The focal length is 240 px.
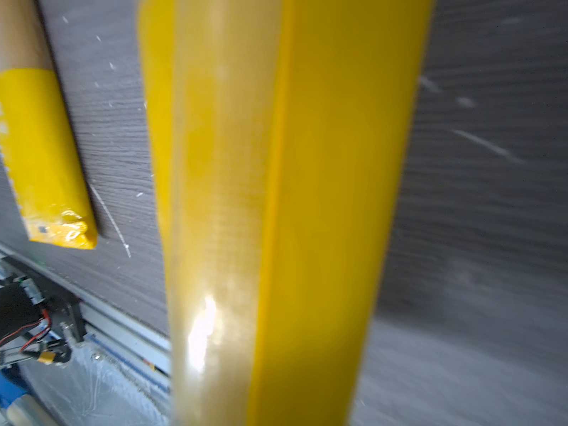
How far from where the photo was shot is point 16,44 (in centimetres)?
14.5

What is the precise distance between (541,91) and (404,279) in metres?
0.07

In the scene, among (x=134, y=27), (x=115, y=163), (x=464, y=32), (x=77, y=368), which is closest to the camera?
(x=464, y=32)

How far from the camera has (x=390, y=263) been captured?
10.8 centimetres

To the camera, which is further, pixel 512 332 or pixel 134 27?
pixel 134 27

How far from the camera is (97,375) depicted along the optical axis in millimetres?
285

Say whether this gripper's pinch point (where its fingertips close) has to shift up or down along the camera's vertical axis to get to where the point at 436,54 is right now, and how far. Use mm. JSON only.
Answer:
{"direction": "up", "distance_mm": 99}

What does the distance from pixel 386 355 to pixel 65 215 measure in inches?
9.39

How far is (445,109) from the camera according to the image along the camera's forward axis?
0.09 meters

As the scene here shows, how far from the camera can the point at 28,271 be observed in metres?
0.29

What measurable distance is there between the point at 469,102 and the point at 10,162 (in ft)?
0.94

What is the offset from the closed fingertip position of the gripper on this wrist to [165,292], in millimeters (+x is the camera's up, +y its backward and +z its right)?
(-9, -88, -84)

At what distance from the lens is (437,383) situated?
4.51 inches

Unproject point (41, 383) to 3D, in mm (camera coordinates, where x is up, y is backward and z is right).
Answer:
(-335, -443, -507)

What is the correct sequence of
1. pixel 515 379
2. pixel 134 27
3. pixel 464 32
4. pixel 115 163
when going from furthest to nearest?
pixel 115 163 > pixel 134 27 > pixel 515 379 > pixel 464 32

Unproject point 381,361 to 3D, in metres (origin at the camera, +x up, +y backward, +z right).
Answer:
(-0.069, -0.123, 0.047)

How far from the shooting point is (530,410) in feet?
0.34

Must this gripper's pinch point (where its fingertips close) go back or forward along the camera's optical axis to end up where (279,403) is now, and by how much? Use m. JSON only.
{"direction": "back", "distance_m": 0.031}

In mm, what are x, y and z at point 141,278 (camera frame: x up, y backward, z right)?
(-53, -191, -122)

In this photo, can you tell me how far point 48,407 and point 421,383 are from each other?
76.8cm

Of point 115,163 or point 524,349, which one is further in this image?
point 115,163

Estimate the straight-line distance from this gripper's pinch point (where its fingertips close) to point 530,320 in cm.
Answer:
10.0

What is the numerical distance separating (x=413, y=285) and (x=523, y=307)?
3.3cm

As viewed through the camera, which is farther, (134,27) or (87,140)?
(87,140)

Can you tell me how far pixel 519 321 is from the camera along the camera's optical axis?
0.10 meters

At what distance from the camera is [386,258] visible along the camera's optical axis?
0.354 ft

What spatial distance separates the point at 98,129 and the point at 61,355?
0.30 metres
